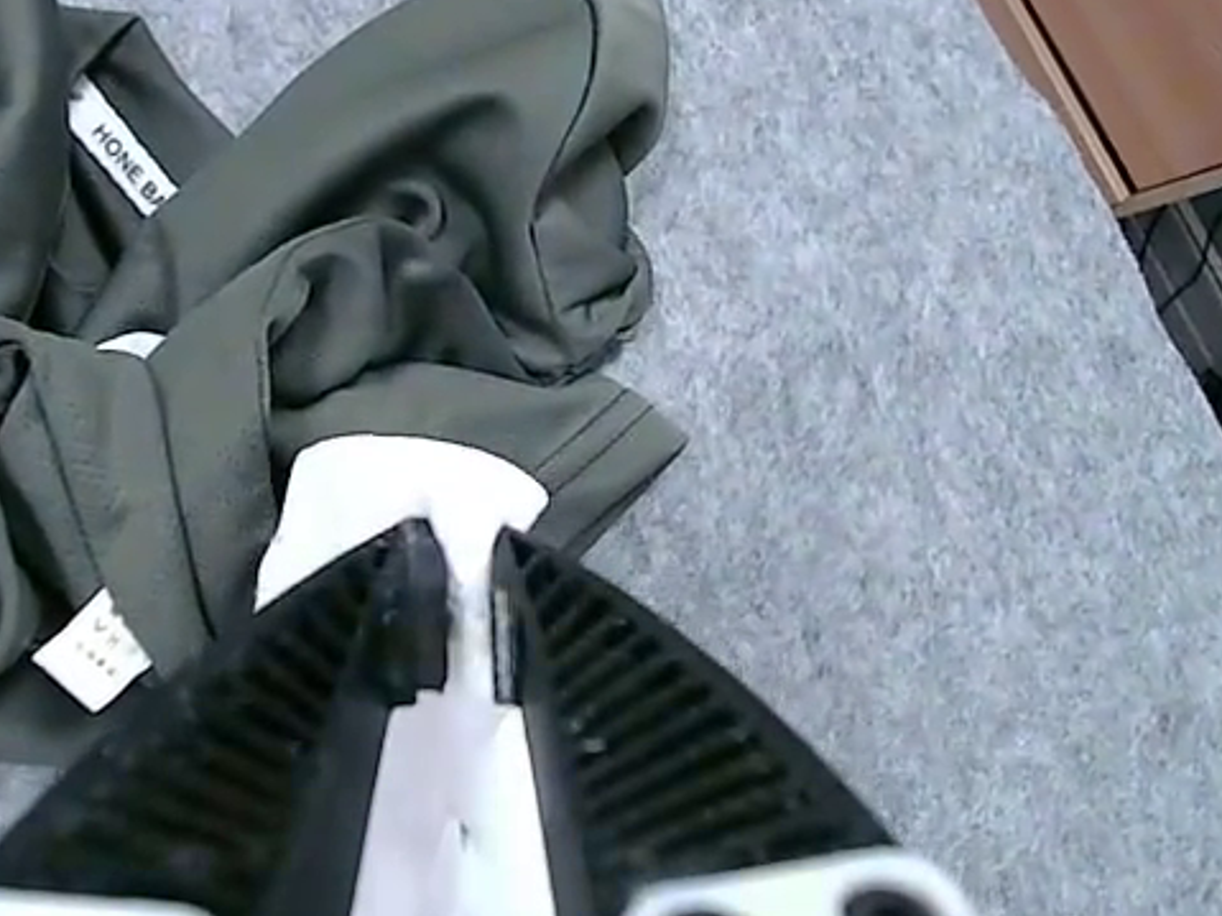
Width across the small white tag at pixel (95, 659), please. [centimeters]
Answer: I'd put it at 1.3 cm.
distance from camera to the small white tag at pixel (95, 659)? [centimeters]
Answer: The small white tag at pixel (95, 659) sits about 18.0 cm away.
